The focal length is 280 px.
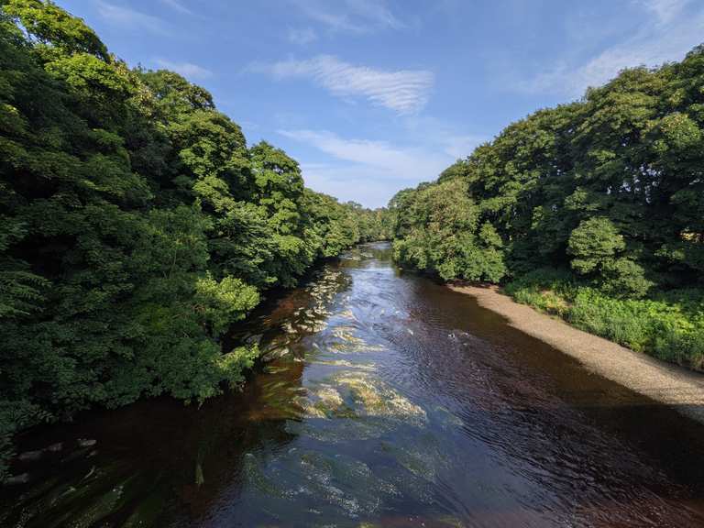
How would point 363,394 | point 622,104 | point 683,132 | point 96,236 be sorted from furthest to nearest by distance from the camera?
point 622,104 → point 683,132 → point 363,394 → point 96,236

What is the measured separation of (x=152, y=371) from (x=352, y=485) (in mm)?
8083

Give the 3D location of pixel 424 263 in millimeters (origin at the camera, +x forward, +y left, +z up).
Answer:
(38031, -9868, 62)

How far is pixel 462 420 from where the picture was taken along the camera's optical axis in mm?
11484

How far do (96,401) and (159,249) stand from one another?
5608mm

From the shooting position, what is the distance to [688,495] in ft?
27.2

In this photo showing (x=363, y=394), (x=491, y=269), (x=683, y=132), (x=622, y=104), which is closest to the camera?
(x=363, y=394)

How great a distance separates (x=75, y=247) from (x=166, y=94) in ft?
88.6

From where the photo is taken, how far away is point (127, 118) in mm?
15586

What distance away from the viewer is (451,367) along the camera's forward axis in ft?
51.8

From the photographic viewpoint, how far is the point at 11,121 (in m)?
7.20

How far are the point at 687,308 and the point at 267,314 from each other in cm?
2713

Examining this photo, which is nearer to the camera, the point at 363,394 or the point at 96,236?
the point at 96,236

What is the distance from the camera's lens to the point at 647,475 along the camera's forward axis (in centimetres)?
896

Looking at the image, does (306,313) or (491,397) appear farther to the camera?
(306,313)

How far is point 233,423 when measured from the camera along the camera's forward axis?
34.0 feet

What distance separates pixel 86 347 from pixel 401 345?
15.3 m

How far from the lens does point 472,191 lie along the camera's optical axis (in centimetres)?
4441

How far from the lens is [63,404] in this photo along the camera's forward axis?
9195 millimetres

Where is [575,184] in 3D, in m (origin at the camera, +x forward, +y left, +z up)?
(26.09, -20.74, 7.37)

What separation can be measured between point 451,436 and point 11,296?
44.2 ft

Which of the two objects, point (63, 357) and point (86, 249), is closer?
point (63, 357)

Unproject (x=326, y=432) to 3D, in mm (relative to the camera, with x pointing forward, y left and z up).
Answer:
(10211, 916, -6115)
